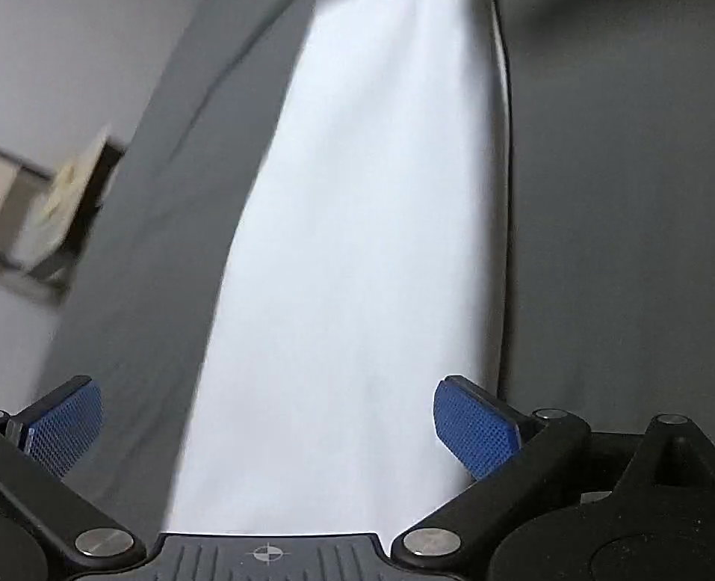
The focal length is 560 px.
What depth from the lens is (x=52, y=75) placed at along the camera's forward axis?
68.09 inches

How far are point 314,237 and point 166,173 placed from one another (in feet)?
1.266

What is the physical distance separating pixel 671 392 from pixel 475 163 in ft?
0.551

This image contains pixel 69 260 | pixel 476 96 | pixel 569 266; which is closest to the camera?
pixel 569 266

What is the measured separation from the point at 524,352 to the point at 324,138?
0.251 m

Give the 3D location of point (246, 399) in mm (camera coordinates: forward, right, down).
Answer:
(362, -72, 73)

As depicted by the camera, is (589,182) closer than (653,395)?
No

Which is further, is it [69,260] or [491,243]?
[69,260]

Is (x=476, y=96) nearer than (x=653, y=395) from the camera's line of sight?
No

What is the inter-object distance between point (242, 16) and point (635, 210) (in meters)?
0.686

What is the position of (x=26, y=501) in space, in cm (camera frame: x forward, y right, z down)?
(6.5, -4.5, 3.1)

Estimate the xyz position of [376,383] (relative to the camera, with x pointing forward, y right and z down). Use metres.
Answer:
(0.291, 0.010, 0.048)

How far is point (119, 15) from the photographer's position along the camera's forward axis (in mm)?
1953

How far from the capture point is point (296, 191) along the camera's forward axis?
420 mm

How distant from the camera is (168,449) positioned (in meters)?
0.406

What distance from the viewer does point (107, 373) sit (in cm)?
55.4

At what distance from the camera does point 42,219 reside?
1.520 meters

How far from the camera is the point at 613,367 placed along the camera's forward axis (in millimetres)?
208

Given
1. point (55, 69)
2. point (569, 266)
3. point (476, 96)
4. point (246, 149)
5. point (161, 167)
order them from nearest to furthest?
point (569, 266) < point (476, 96) < point (246, 149) < point (161, 167) < point (55, 69)

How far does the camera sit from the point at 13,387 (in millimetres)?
1518

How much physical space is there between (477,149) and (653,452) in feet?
0.810

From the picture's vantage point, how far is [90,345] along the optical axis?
2.044 feet

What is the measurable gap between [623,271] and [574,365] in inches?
1.76
